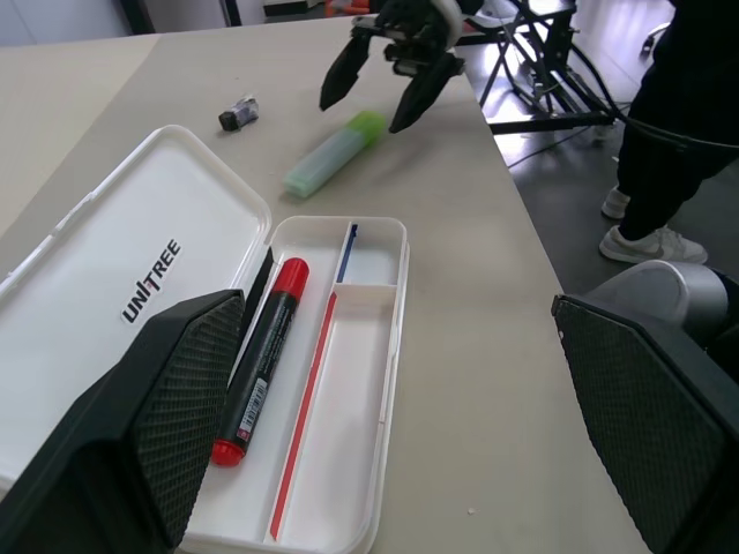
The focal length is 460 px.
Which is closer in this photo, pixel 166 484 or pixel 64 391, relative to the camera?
pixel 166 484

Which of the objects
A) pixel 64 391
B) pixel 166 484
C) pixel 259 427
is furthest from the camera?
pixel 259 427

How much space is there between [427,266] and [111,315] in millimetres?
169

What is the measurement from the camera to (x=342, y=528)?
0.565ft

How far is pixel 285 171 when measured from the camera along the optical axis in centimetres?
36.1

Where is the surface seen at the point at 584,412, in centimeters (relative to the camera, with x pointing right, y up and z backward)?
(4.2, -2.6, -8.8)

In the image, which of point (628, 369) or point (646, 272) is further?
point (646, 272)

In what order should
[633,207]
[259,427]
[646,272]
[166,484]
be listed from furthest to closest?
[633,207] → [646,272] → [259,427] → [166,484]

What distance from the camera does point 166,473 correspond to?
64 mm

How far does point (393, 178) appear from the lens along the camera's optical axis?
344 mm

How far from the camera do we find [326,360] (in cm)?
23.0

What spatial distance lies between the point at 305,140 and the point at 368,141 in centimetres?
6.0

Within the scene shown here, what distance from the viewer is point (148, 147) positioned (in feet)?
0.69

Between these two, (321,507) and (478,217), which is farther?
(478,217)

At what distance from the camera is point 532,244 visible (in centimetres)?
28.7

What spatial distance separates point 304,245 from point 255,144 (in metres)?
0.15

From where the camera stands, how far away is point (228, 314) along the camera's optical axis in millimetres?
93

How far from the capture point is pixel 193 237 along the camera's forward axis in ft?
0.71

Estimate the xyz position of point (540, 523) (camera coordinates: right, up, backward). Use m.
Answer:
(0.064, -0.091, -0.167)

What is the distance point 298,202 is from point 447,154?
0.13 metres

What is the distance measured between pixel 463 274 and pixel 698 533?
0.691 feet

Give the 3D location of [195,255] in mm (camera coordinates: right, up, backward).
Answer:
(-81, 11, -213)

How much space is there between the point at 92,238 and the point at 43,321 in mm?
38
